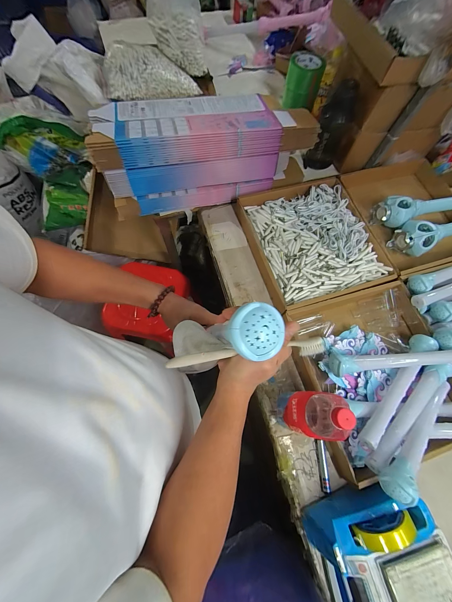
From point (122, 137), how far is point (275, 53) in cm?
95.2

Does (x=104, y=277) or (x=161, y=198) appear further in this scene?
(x=161, y=198)

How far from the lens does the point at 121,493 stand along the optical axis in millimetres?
202

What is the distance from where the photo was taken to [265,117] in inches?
24.67

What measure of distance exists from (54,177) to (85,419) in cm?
126.9

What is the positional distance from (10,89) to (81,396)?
5.528ft

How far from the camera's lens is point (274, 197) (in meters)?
0.735

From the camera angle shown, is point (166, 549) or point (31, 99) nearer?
point (166, 549)

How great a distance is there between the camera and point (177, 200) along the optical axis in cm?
70.6

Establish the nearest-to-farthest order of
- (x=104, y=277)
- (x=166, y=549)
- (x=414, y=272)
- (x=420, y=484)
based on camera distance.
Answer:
(x=166, y=549)
(x=104, y=277)
(x=420, y=484)
(x=414, y=272)

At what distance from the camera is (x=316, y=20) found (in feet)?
2.891

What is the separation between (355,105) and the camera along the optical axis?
0.665 m

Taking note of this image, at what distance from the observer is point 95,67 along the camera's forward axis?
2.887 ft

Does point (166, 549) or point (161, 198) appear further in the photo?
point (161, 198)

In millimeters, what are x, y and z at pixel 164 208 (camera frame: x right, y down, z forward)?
(-191, -286, 719)

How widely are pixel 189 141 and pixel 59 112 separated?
0.905 metres

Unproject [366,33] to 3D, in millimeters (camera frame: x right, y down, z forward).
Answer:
(358, -680, 589)

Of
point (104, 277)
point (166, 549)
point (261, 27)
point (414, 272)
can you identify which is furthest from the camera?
point (261, 27)

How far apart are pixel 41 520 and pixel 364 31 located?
1.045 m

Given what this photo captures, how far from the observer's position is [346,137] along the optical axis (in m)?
0.744

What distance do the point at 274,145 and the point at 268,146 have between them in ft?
0.055

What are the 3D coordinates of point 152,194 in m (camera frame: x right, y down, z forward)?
(-0.214, -0.309, 0.672)

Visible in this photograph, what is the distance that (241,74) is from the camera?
3.368 ft
